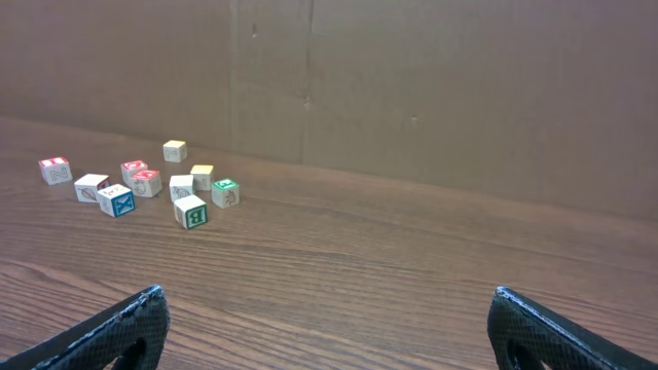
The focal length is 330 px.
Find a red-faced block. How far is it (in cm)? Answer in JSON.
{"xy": [55, 169], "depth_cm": 49.0}
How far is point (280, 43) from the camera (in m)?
0.572
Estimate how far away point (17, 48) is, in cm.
70.5
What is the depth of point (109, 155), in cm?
60.8
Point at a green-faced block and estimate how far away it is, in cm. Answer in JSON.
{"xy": [223, 192], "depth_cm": 46.9}
